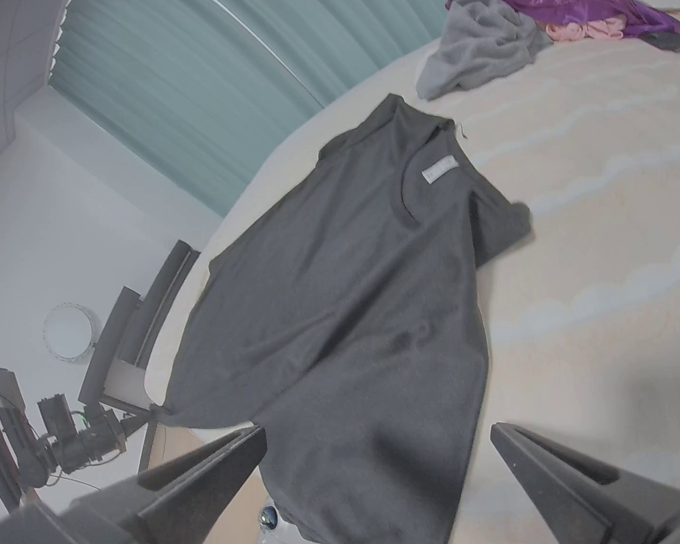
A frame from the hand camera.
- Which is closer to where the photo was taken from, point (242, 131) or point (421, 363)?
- Point (421, 363)
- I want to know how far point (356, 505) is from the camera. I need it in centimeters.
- 9.3 cm
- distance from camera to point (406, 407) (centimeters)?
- 10.8 cm
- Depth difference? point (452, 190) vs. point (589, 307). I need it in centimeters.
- 10.2 cm
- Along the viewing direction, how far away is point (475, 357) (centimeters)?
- 10.0 cm
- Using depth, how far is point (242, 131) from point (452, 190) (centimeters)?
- 207.5 cm
